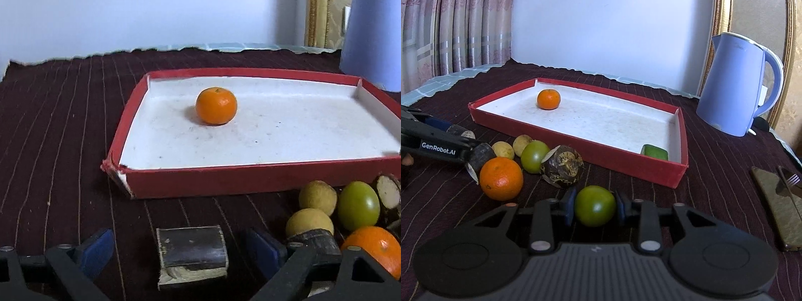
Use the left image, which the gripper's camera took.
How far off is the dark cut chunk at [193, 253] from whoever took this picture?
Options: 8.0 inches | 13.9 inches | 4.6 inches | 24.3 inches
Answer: 4.6 inches
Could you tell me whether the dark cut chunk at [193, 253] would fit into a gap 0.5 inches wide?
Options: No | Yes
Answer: No
